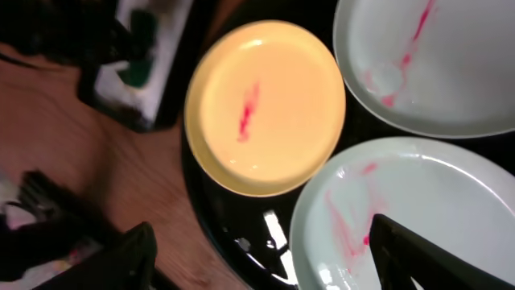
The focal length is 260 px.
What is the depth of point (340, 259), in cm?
23.9
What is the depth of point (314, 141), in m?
0.26
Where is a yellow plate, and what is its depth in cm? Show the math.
Location: (265, 109)
Opposite edges: (265, 21), (265, 196)
Apparent span = 196 - 21 = 175 px
Physical span ~ 18.4 cm
Depth = focal length * physical span / apparent span = 260 * 18.4 / 175 = 27.3 cm
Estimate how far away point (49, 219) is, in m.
0.45
